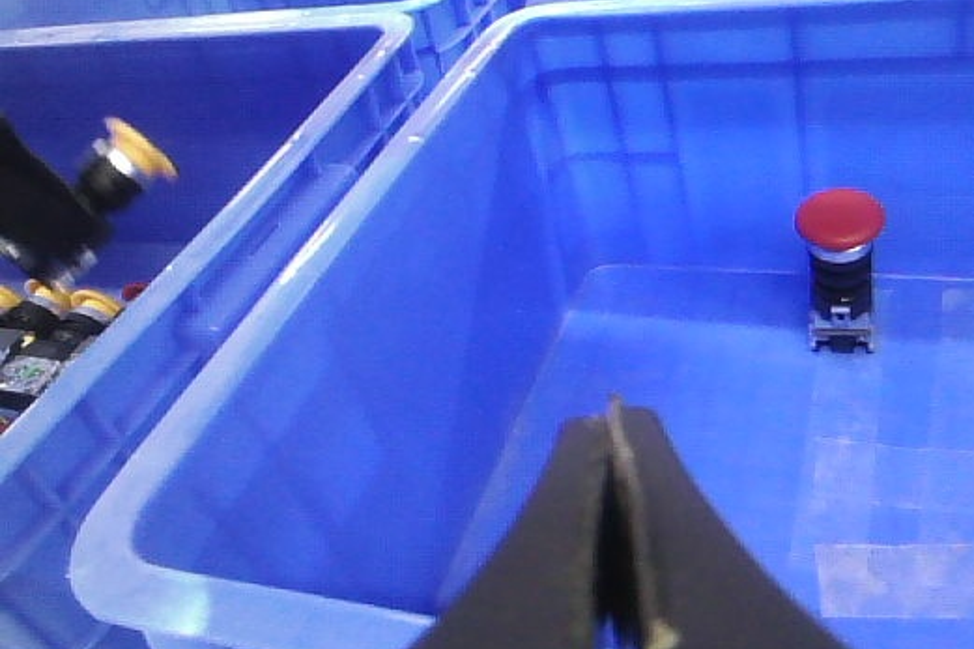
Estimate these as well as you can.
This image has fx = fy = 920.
[request] For the blue crate at pixel <272, 111> to reach the location of the red button at pixel <836, 219>, what distances along the camera's left/right, up/down and forward/back are needed?
A. right 29.8 cm; down 6.5 cm; back 12.3 cm B. left 29.8 cm; up 6.5 cm; back 12.3 cm C. left 29.8 cm; down 6.5 cm; back 12.3 cm D. right 29.8 cm; up 6.5 cm; back 12.3 cm
[reply] A. right 29.8 cm; down 6.5 cm; back 12.3 cm
[request] Is the red button at pixel <836, 219> narrow enough to fit between fingers that open to 7 cm?
A. Yes B. No
[reply] A. Yes
